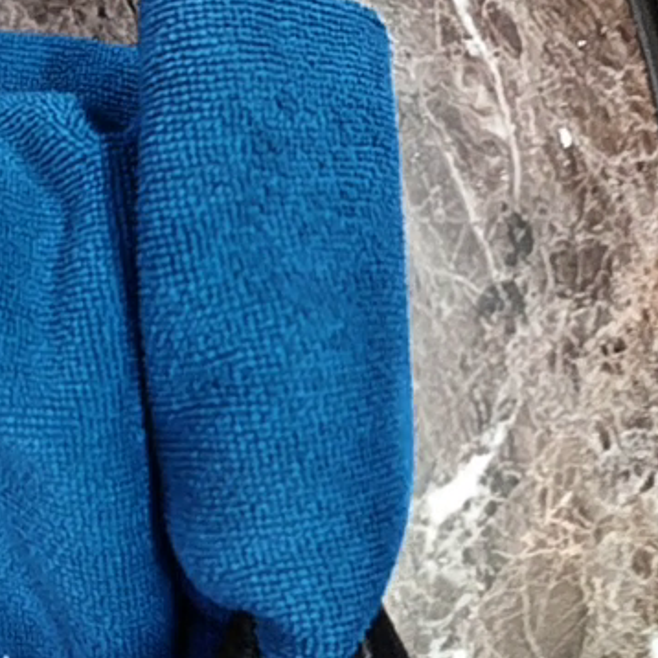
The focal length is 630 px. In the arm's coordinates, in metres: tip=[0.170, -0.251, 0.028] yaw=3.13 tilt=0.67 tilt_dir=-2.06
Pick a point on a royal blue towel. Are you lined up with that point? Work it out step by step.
Royal blue towel: pixel (67, 397)
Where the gripper would land, going straight down: (276, 591)
Gap right in the image ≈ -0.036 m
Gap up in the image ≈ 0.038 m
Image right, in the arm's axes = (cos(yaw), sin(yaw)) = (cos(3.13), sin(3.13)) = (-1.000, 0.012)
Image up, in the arm's axes = (-sin(yaw), cos(yaw)) = (-0.012, -1.000)
Move = gap right * image right + gap up * image up = -0.036 * (-1.000, 0.012) + 0.038 * (-0.012, -1.000) = (0.036, -0.038) m
Goal = tip + move = (0.170, -0.251) + (0.036, -0.038) = (0.206, -0.289) m
Distance to move = sqrt(0.036^2 + (-0.038)^2) = 0.052 m
Lined up (within 0.02 m)? 0.052 >= 0.02, so no
